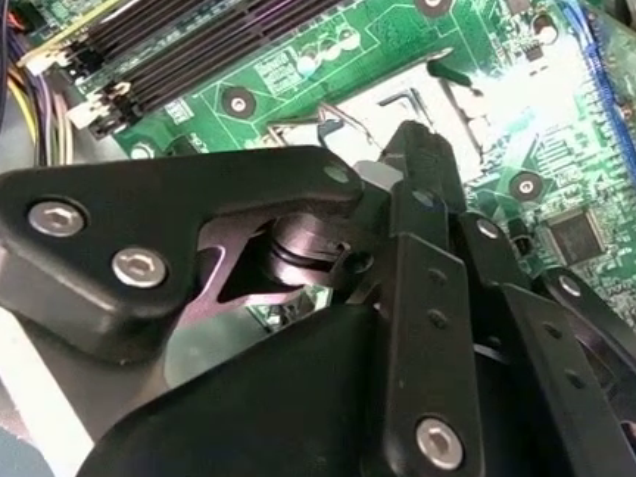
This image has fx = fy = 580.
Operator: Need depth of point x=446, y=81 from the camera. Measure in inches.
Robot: 7 in
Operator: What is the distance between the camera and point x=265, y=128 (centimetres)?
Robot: 21 cm
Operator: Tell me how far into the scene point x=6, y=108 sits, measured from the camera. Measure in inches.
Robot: 9 in
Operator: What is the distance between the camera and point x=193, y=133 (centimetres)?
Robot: 22 cm
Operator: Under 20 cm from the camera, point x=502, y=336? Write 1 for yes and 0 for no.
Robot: 1
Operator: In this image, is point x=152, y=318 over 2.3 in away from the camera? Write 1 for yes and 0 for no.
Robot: 1
